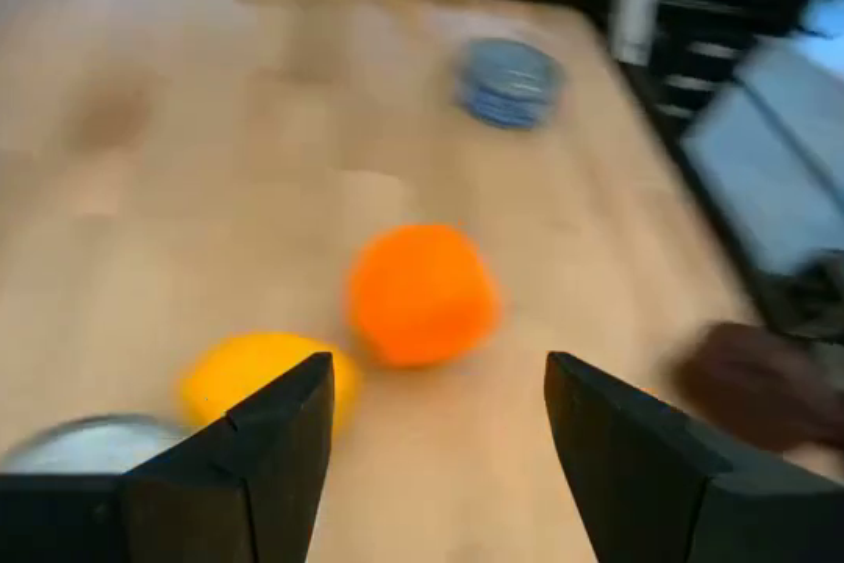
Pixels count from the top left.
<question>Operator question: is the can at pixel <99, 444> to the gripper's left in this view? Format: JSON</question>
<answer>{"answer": true}</answer>
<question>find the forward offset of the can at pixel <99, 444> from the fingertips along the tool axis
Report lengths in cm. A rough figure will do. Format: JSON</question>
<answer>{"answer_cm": 7}</answer>
